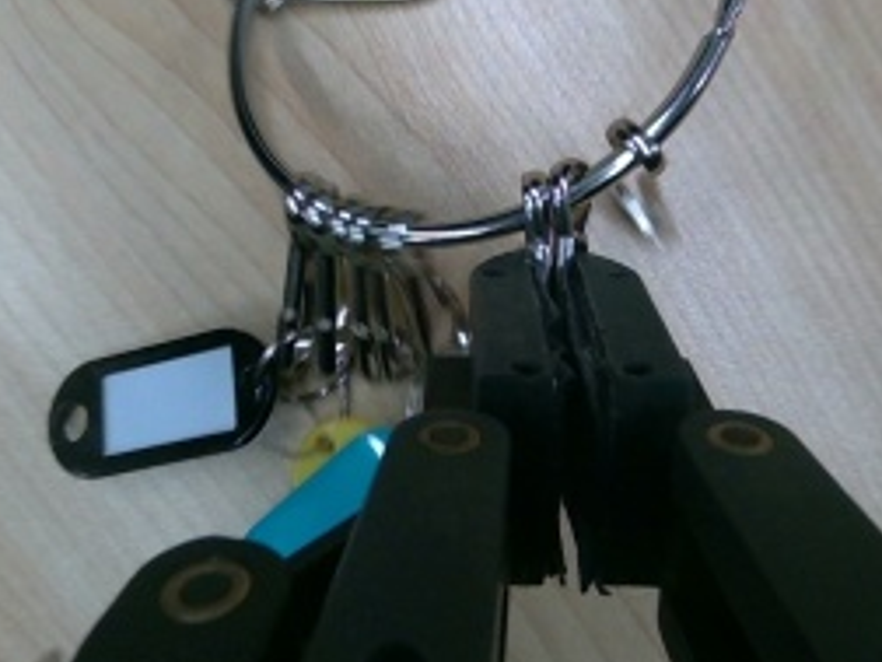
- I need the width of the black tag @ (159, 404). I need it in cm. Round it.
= 2
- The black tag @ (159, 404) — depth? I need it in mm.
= 135
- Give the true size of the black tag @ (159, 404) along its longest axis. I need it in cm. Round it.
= 4
